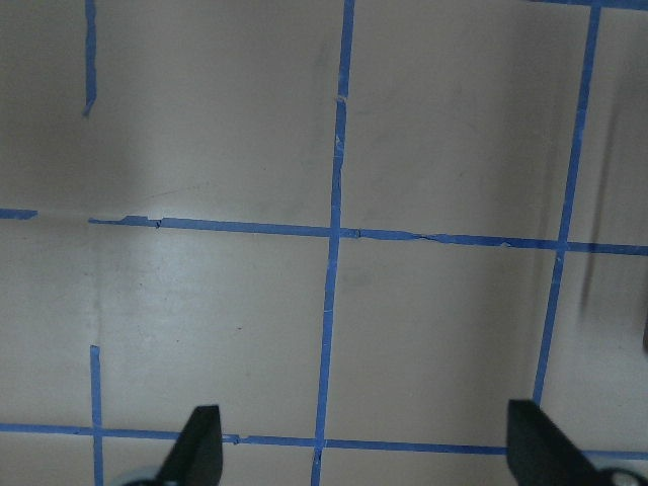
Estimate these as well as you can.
### What distance separates pixel (587, 289) from the camera?
around 50.2 cm

### Say the depth of pixel (575, 316).
around 50.7 cm

### Report the point-to-point distance between pixel (428, 230) and pixel (587, 289).
around 18.5 cm

### How far are pixel (367, 240) and pixel (446, 190) from each other?
around 9.5 cm

### Say the depth of pixel (367, 240).
around 48.8 cm

### Estimate depth: pixel (314, 342).
around 50.7 cm

